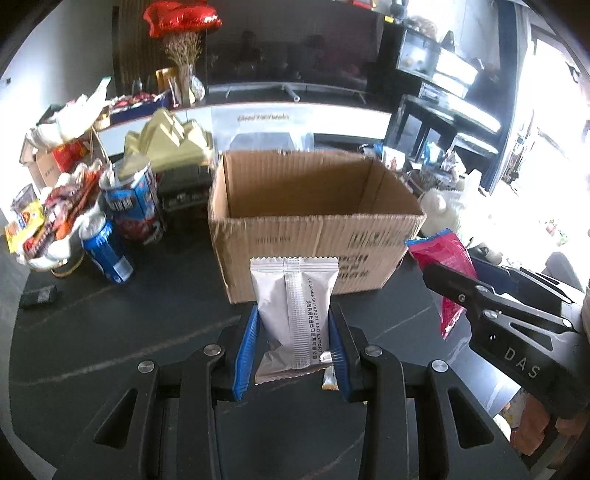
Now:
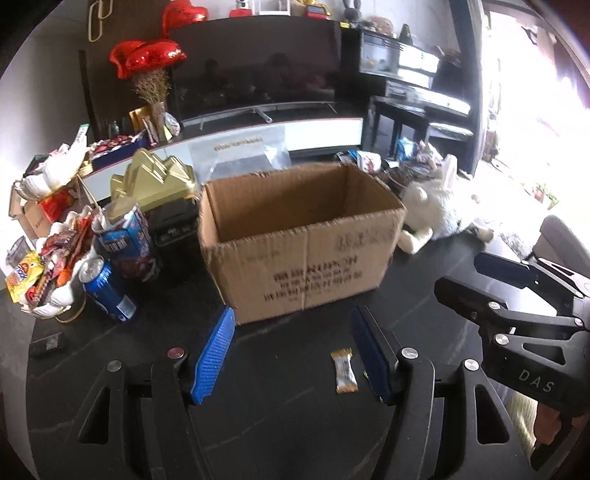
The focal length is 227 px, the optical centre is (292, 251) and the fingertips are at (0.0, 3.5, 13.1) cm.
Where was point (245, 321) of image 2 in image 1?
[241, 300]
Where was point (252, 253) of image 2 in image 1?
[261, 234]
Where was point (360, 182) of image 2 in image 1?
[383, 179]
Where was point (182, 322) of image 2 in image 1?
[178, 292]
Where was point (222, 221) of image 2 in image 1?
[234, 195]
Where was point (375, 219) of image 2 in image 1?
[395, 222]
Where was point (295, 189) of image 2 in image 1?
[315, 174]
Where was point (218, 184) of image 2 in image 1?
[236, 155]
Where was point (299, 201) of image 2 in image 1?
[317, 188]
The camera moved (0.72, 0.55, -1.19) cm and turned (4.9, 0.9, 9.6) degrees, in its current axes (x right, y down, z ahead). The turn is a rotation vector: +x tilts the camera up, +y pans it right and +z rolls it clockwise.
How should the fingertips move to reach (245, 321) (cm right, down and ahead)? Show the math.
In image 1: (241, 300)
Lens distortion: small
Without the rotation = (241, 300) rotated by (-4.9, -0.9, -9.6) degrees = (247, 329)
Disparity in y = 329 - 321 = 8 px, too small to triangulate
Estimated depth ≈ 29.8 cm
Right of the camera ≈ -6.5 cm
Down from the camera ≈ 9.7 cm
Offset = (right, down, depth) - fingertips = (-6.5, 9.7, 29.8) - (0.0, 3.5, 13.1) = (-6.5, 6.2, 16.7) cm
Between the fingers? no
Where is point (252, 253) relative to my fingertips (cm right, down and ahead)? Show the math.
In image 1: (261, 234)
Lens distortion: small
Without the rotation = (261, 234) rotated by (-4.9, -0.9, -9.6) degrees = (257, 259)
Disparity in y = 259 - 253 = 6 px, too small to triangulate
Estimated depth ≈ 21.5 cm
Right of the camera = (x - centre x) × depth / focal length = (252 - 292) × 21.5 / 227 = -3.8 cm
Down from the camera = (y - centre y) × depth / focal length = (253 - 251) × 21.5 / 227 = 0.2 cm
Offset = (right, down, depth) - fingertips = (-3.8, 0.2, 21.5) - (0.0, 3.5, 13.1) = (-3.8, -3.3, 8.4) cm
Between the fingers? no
